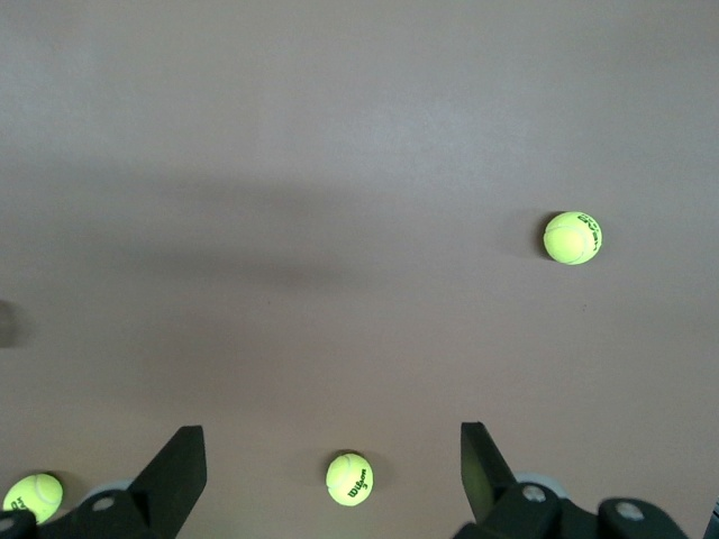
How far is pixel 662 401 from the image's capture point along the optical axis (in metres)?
0.643

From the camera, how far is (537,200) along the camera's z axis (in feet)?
1.865

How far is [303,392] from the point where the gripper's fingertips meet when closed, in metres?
0.487

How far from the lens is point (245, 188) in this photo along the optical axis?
1.839 feet

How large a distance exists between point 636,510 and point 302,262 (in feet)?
1.692

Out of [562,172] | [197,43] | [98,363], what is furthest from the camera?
[98,363]

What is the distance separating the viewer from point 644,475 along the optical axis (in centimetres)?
67.4

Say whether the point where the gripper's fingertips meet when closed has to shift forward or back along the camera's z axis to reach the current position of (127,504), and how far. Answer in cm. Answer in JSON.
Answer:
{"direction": "back", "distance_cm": 6.0}

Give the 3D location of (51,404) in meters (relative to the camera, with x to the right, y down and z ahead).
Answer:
(-0.455, 0.196, 0.630)

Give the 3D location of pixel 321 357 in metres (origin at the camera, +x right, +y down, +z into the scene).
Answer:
(-0.057, 0.123, 0.619)

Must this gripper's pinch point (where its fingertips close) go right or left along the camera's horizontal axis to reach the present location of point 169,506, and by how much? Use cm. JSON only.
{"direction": "left", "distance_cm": 4.4}

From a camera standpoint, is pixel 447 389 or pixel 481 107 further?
pixel 447 389

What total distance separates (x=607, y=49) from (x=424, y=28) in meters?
0.226

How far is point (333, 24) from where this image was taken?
0.515 meters

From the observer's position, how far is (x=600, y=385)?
2.084 feet

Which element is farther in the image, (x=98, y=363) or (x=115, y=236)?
(x=98, y=363)

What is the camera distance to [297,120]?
1.775ft

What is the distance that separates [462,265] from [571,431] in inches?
12.46

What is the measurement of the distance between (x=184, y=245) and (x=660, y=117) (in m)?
0.635

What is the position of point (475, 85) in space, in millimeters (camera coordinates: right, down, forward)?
(140, -229, 534)

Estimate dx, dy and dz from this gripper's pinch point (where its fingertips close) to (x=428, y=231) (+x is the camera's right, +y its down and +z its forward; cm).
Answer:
(9.9, -11.2, 41.3)

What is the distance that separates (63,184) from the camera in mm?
555

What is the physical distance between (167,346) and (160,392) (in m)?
0.075

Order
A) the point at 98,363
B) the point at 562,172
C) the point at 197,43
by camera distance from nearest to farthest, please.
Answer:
1. the point at 197,43
2. the point at 562,172
3. the point at 98,363

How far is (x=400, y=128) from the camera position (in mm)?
545

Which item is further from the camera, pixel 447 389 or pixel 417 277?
pixel 447 389

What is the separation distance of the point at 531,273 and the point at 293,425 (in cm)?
40.6
